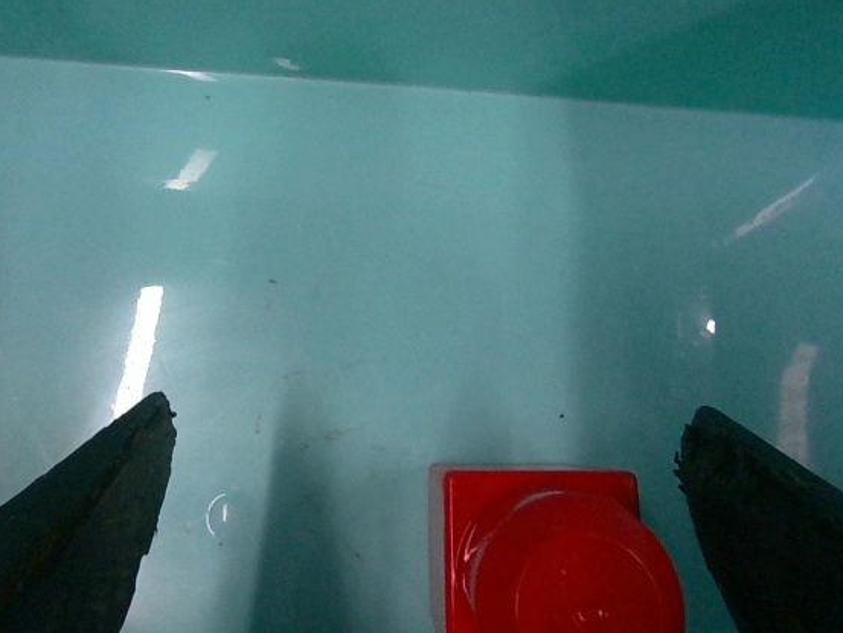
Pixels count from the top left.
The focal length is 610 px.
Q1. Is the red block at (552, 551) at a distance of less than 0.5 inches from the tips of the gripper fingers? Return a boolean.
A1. False

